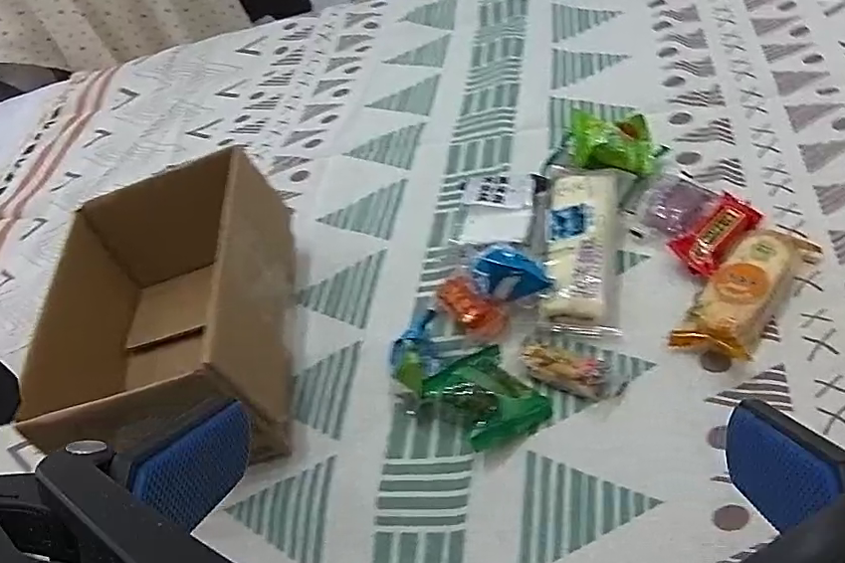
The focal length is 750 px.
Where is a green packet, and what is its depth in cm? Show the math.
Location: (501, 410)
Endpoints: (451, 364), (519, 436)
Apparent span = sqrt((519 - 451)^2 + (436 - 364)^2) = 99 px
True span: about 5.4 cm
Distance = focal length * true span / apparent span = 750 * 5.4 / 99 = 40.9 cm
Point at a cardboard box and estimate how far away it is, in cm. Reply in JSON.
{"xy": [168, 297], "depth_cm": 52.8}
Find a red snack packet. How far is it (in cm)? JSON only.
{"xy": [700, 248], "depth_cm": 42.3}
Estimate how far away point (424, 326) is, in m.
0.413
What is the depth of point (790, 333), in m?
0.380
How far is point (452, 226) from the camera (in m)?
0.522
